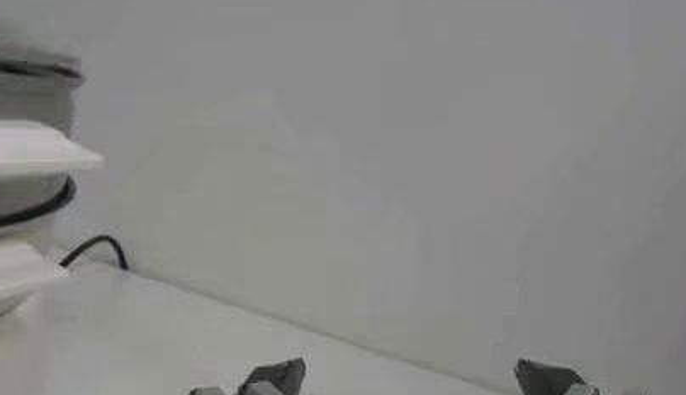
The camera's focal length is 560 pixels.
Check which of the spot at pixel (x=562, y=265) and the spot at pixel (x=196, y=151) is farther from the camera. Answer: Probably the spot at pixel (x=196, y=151).
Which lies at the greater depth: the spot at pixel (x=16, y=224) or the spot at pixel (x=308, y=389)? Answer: It's the spot at pixel (x=308, y=389).
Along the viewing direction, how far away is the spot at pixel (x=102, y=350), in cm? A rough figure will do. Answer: That's 47 cm.
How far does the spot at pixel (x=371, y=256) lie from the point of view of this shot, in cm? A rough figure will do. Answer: The camera is 56 cm from the spot at pixel (x=371, y=256).
